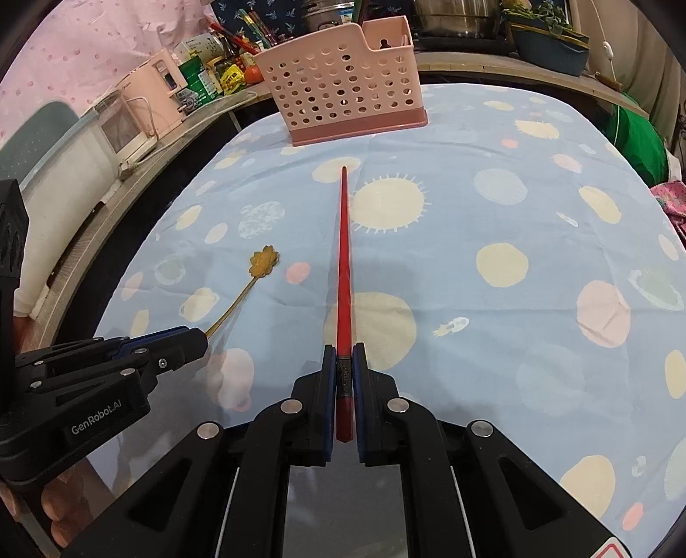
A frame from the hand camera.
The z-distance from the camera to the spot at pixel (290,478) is 11 cm.
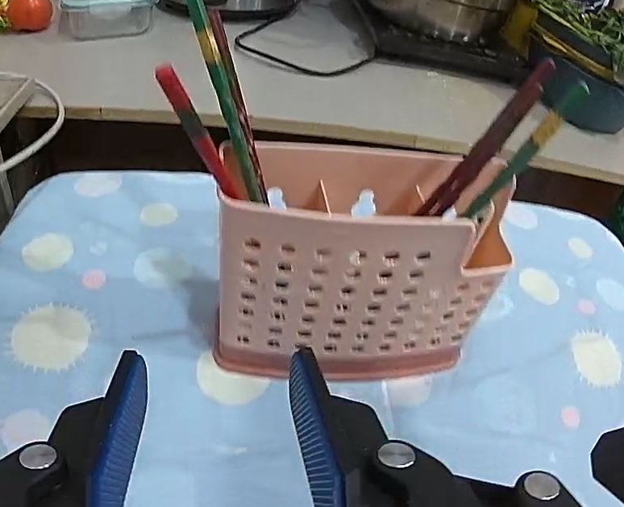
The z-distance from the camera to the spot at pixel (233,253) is 26 cm.
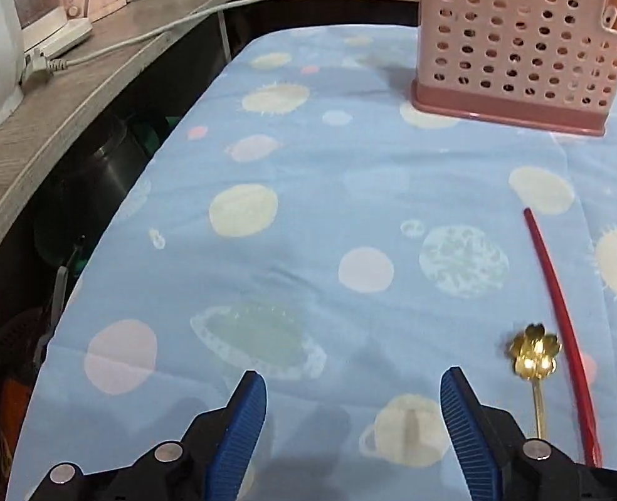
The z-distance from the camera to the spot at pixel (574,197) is 22 cm.
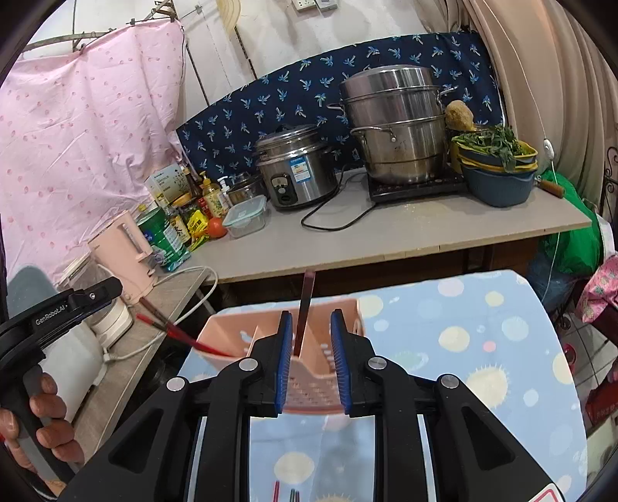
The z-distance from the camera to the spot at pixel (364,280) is 60 cm.
